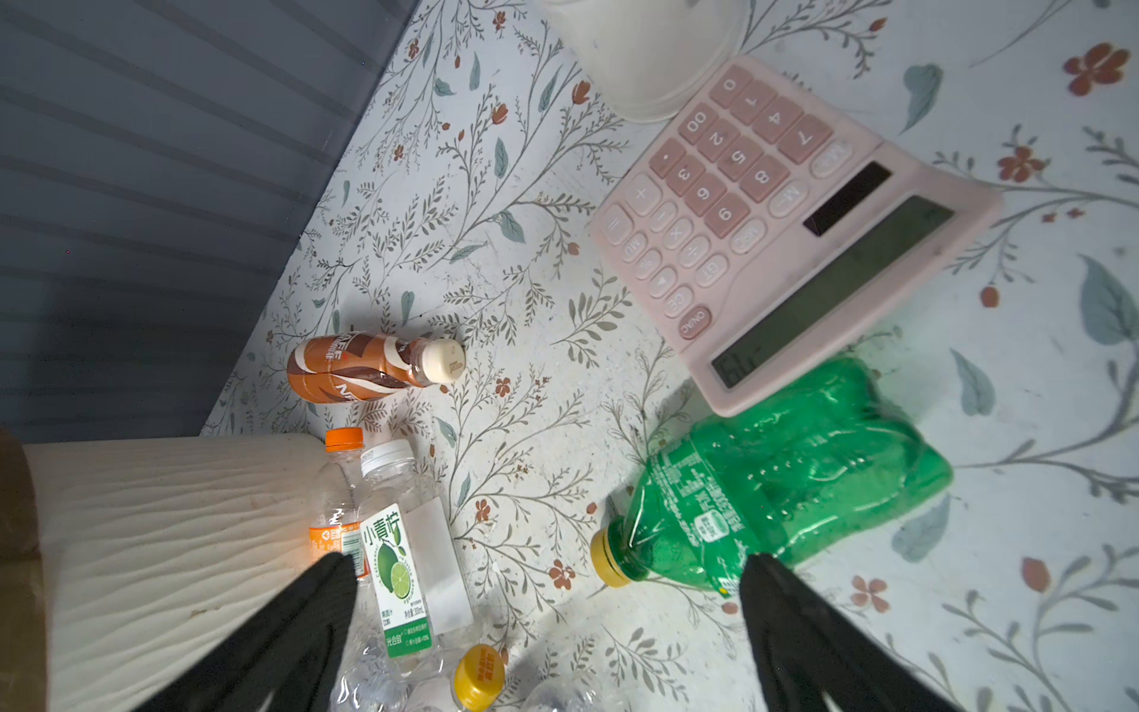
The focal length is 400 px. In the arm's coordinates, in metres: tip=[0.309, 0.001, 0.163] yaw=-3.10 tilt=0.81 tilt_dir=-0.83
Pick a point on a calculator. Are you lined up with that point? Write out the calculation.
Calculator: pixel (789, 215)
Where the gripper would land if it went straight down: (680, 487)
Gap right in the picture ≈ 0.051 m
Gap up in the picture ≈ 0.117 m
Picture right, in the arm's axes = (cos(yaw), sin(yaw)) = (cos(-3.10), sin(-3.10)) = (-0.999, -0.042)
Picture up, in the arm's axes = (-sin(yaw), cos(yaw)) = (0.042, -0.999)
Move = gap right · picture right + gap up · picture up = 0.051 · (-0.999, -0.042) + 0.117 · (0.042, -0.999) = (-0.046, -0.119) m
Target = tip + move = (0.309, 0.001) + (-0.046, -0.119) = (0.263, -0.118) m
Distance to move = √((-0.046)² + (-0.119)²) = 0.128 m
Lined up (within 0.02 m)? 0.128 ≥ 0.02, so no
